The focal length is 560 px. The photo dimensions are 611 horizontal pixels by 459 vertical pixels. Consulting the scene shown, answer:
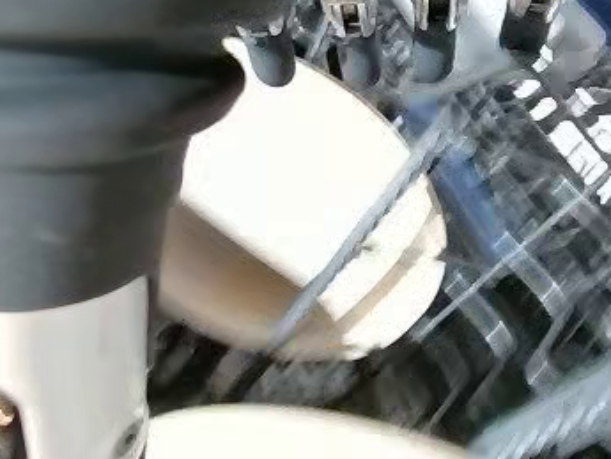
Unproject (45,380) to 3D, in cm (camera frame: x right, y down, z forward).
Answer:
(-3.7, 2.2, 8.4)

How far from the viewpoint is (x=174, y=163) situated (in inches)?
2.83

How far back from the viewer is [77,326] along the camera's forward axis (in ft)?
0.261

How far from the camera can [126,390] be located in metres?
0.094

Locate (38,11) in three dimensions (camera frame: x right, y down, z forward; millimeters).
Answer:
(-23, -19, 51)

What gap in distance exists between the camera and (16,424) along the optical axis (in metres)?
0.089

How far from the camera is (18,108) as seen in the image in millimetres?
56

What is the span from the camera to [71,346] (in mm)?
81

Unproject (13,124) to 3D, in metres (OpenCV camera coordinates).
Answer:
(-0.028, -0.010, 0.056)

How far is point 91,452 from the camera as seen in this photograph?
9.7 centimetres

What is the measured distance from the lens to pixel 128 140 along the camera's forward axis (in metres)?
0.061

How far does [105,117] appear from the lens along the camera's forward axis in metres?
0.058
